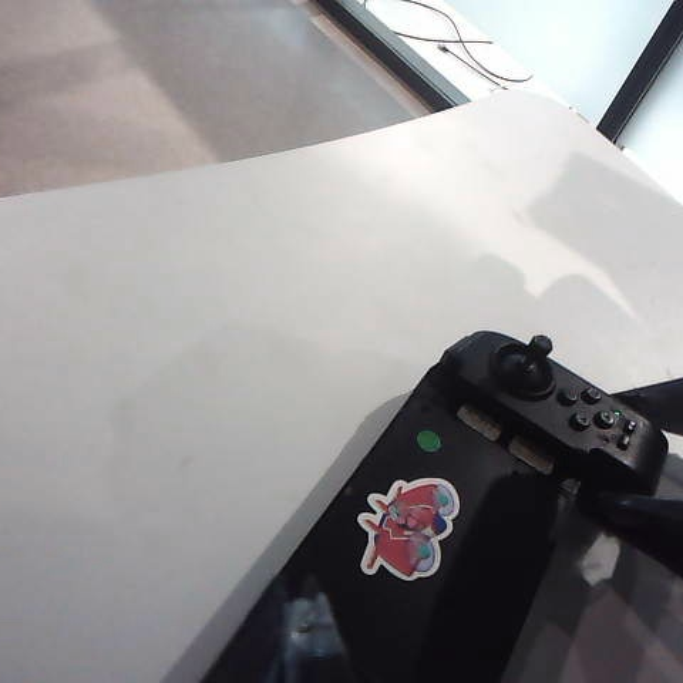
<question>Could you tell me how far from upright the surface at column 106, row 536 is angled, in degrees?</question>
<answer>90</answer>
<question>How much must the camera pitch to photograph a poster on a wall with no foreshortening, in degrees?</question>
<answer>49</answer>
